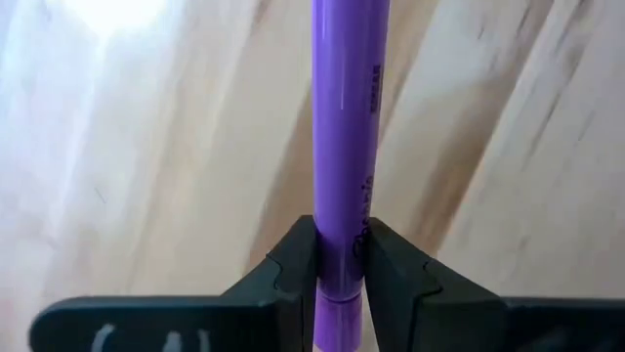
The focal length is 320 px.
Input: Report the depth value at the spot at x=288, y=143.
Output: 0.159 meters
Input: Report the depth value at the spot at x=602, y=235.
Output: 0.126 meters
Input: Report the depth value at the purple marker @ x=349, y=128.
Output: 0.072 meters
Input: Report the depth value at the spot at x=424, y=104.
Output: 0.141 meters
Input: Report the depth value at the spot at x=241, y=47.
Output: 0.163 meters
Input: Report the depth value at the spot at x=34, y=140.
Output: 0.204 meters
